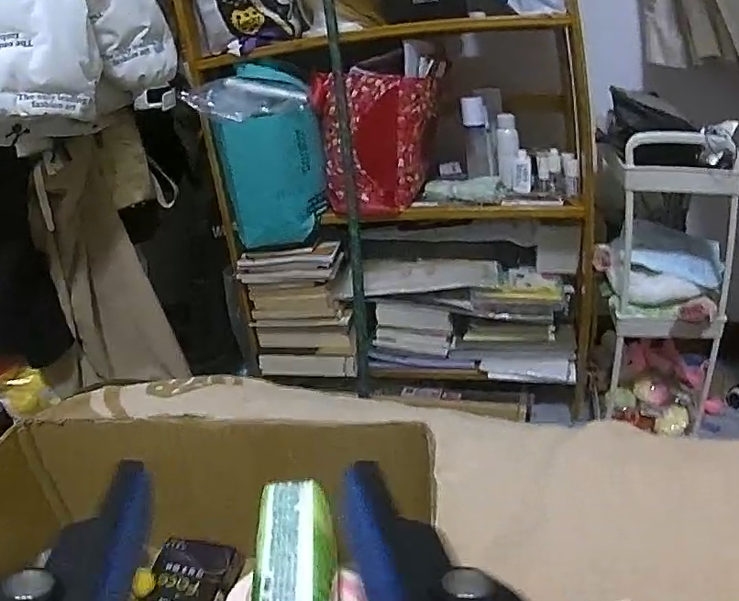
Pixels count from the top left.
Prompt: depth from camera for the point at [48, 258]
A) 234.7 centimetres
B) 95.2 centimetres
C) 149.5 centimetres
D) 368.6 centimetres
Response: B)

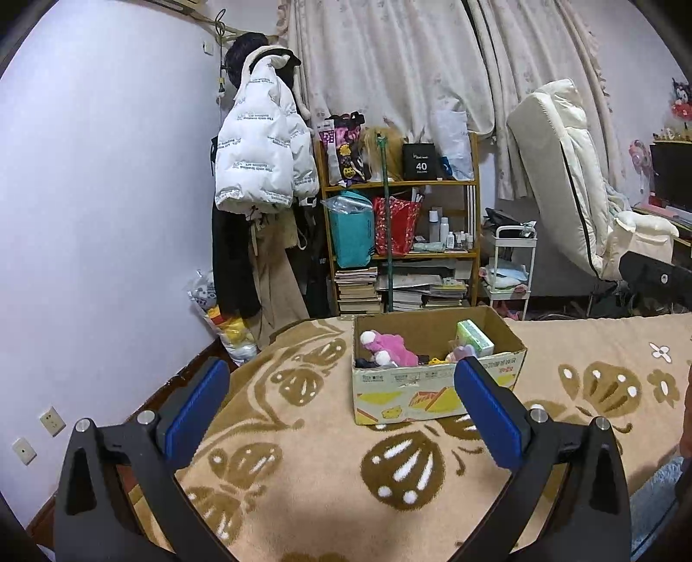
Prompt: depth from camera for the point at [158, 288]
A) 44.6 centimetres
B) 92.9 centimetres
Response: B)

